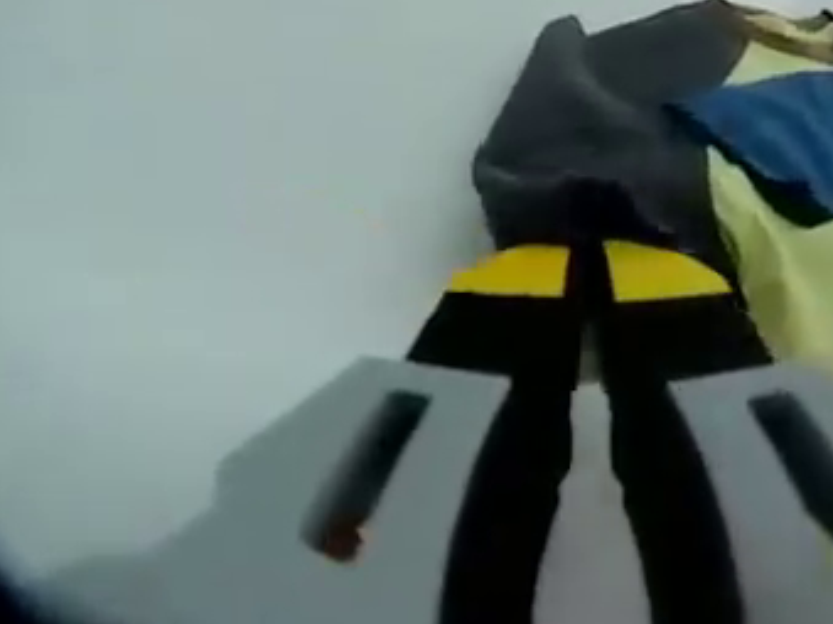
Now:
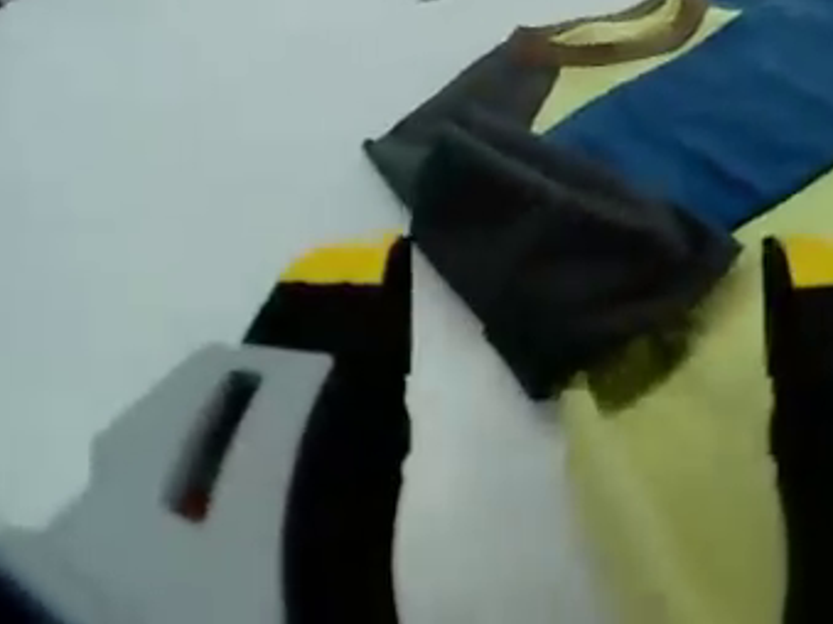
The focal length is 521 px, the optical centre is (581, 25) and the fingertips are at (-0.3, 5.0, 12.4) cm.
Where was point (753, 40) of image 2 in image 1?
out of view
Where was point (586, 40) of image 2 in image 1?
[770, 27]
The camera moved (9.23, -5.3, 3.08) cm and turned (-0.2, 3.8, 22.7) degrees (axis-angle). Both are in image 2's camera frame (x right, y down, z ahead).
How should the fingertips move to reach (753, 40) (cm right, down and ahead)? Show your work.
Same point in image 1: out of view, so can't triangulate
Depth ~ 30.5 cm
Right of the camera ~ 10.4 cm
Down from the camera ~ 0.9 cm
Offset = (right, down, depth) - fingertips = (10.4, 0.9, 30.5) - (-0.3, 5.0, 12.4) = (10.7, -4.1, 18.1) cm
Between the fingers? no
